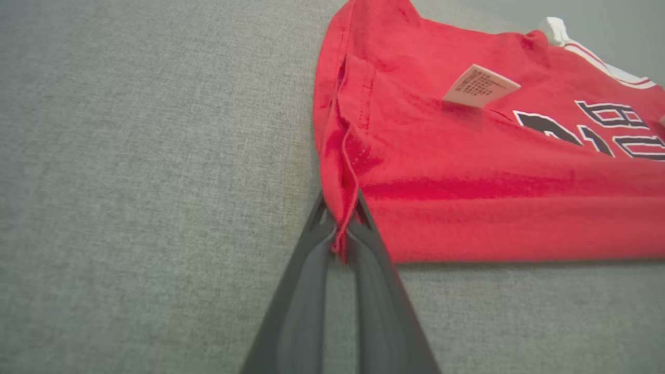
distance the small white label seen at x=480, y=86 and point x=205, y=66 Somewhere around 16.6 cm.
From the viewpoint of this shot, is point x=209, y=308 under 4 cm away? No
Is point x=205, y=66 nearer to the point the photo was taken from than point x=265, y=206? No
Which would the camera see as farther away: point x=612, y=190 or point x=138, y=285? That's point x=612, y=190.
what depth is the small white label seen at x=480, y=86 at I'd say 15.4 cm.
Quick one: point x=260, y=205 or point x=558, y=77, which is farther out from the camera? Point x=558, y=77 is farther.
Give me the direct distance from point x=209, y=308 to point x=138, y=285. Roughly 2.7 cm in a straight line.
